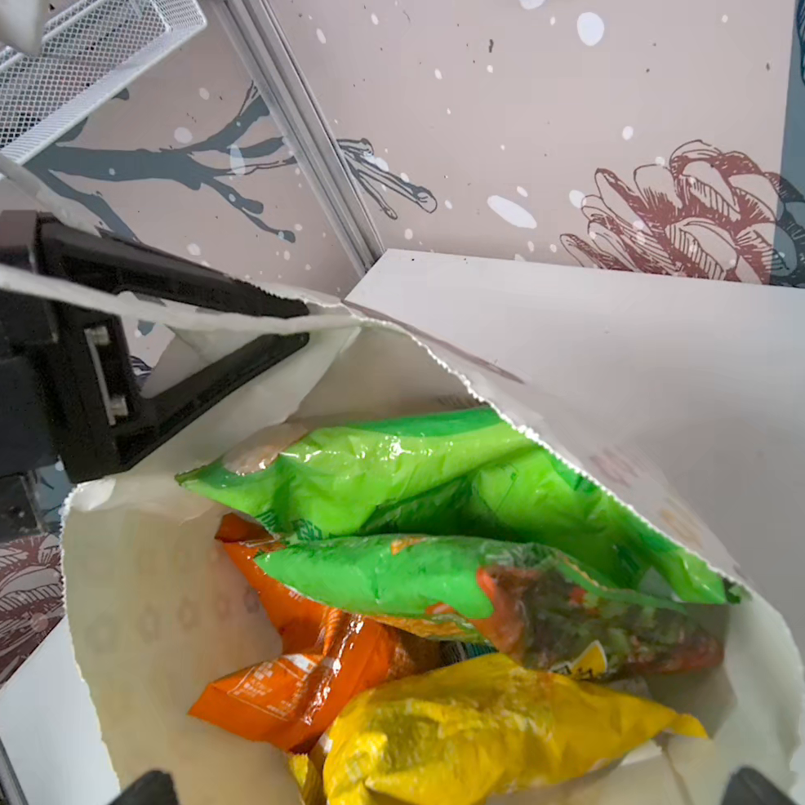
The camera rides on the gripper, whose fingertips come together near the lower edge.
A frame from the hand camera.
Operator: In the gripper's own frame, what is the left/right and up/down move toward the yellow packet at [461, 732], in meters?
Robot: It's 0.003 m right and 0.035 m down in the gripper's frame.
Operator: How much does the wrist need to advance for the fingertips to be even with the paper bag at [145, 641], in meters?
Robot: 0.099 m in the pointing direction.
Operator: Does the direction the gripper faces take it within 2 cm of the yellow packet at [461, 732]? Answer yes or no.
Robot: no
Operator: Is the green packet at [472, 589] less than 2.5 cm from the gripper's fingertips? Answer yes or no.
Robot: no
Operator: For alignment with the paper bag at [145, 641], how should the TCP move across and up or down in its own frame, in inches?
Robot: To center the paper bag at [145, 641] on the tool axis, the gripper moves 4.6 in left and 2.2 in down.
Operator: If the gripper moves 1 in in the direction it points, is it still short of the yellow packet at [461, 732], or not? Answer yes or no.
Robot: yes
